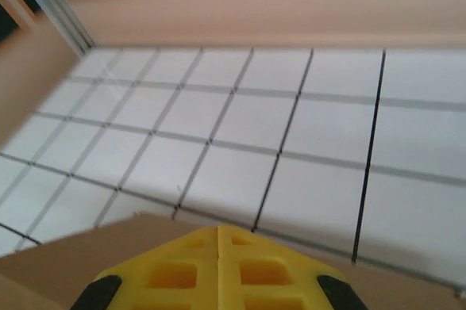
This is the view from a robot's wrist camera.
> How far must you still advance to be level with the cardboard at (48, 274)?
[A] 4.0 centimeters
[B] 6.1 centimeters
B
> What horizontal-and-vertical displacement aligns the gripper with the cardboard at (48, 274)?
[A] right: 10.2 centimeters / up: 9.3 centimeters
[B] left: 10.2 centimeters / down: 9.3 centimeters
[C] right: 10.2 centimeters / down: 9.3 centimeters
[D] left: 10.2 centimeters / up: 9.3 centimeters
B
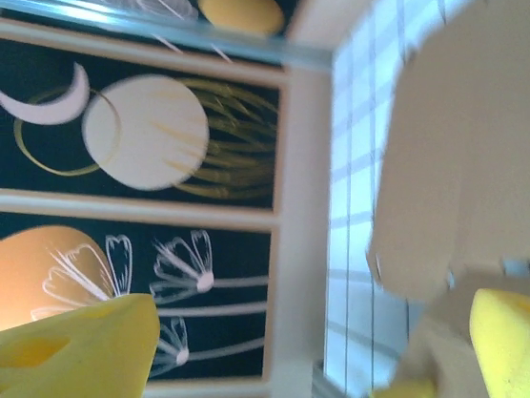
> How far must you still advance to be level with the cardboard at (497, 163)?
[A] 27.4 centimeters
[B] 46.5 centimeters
A
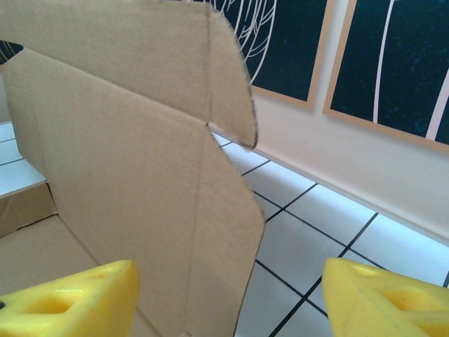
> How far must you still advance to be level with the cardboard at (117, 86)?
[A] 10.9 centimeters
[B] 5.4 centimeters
A
